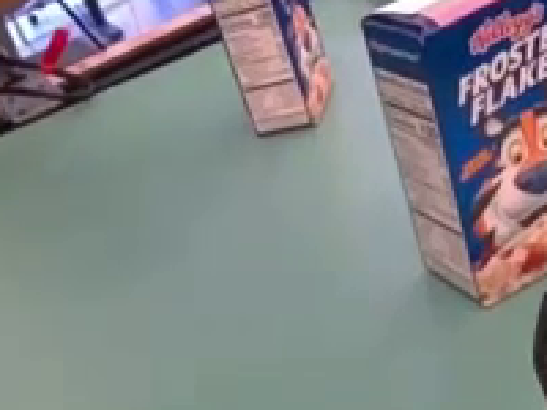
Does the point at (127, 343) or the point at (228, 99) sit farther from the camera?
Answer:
The point at (228, 99) sits farther back.
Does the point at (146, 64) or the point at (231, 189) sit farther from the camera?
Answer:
The point at (146, 64) sits farther back.
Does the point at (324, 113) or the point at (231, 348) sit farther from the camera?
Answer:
The point at (324, 113) sits farther back.
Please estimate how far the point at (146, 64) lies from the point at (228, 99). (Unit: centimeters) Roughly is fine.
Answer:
16 centimeters or so.
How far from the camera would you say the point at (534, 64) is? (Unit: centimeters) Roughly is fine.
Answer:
36 centimeters or so.
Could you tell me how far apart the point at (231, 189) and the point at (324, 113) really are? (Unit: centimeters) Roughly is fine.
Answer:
Roughly 10 centimeters.
